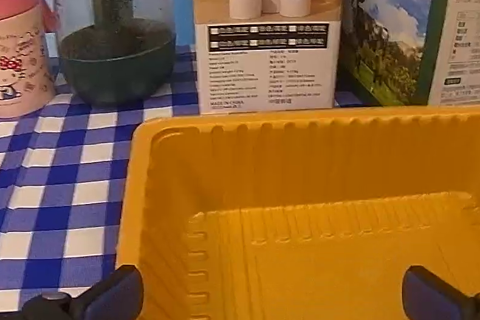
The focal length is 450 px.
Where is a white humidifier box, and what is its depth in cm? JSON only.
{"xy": [264, 20], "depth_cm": 38.4}
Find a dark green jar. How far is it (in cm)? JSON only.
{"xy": [112, 20], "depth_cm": 39.1}
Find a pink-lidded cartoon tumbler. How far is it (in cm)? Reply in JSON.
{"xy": [8, 51], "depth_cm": 38.4}
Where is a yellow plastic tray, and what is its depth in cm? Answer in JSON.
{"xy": [315, 120], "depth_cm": 29.2}
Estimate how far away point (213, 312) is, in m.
0.255
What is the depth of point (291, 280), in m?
0.276
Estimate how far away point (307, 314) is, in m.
0.257
